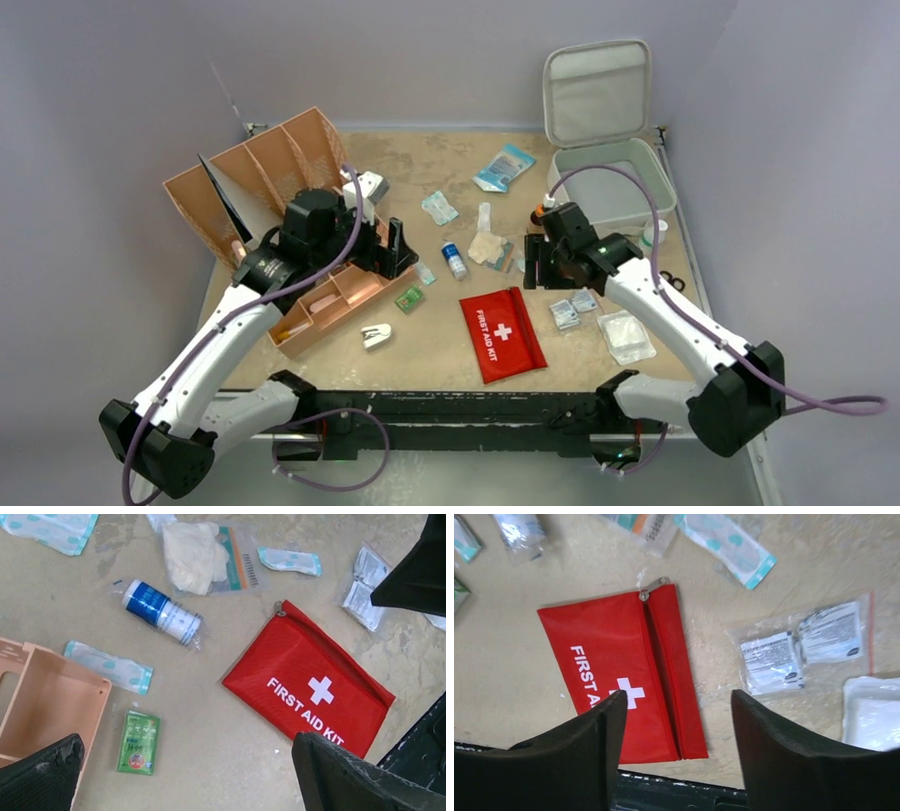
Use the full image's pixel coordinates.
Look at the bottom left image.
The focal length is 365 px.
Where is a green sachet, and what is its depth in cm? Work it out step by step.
Location: (139, 741)
Edge pixels: (134, 773), (143, 714)
Apparent size = sqrt((143 - 134)^2 + (773 - 714)^2) = 60 px
True size ≈ 5.7 cm
Distance from the camera = focal length * true size / apparent size = 365 * 5.7 / 60 = 34.7 cm
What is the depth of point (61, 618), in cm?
36.5
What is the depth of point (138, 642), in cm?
38.5
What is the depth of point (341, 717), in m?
0.425
